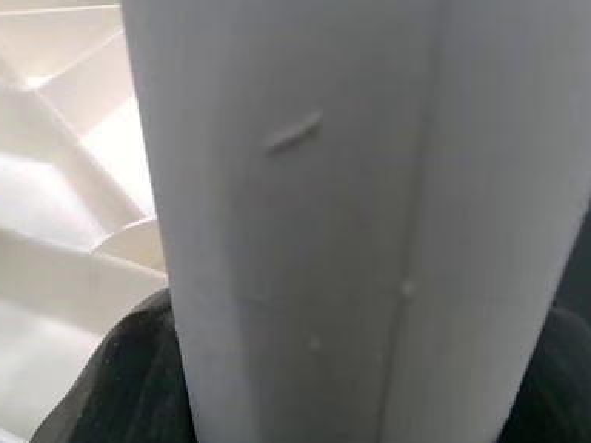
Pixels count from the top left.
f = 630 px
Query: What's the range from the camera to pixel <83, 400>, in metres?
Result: approximately 0.06 m
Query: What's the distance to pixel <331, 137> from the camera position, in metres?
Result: approximately 0.05 m
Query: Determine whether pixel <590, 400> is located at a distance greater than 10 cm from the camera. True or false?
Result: false
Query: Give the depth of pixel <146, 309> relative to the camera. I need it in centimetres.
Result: approximately 7 cm
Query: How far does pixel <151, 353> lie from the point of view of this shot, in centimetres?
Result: approximately 6 cm
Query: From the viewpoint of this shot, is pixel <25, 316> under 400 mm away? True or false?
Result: true
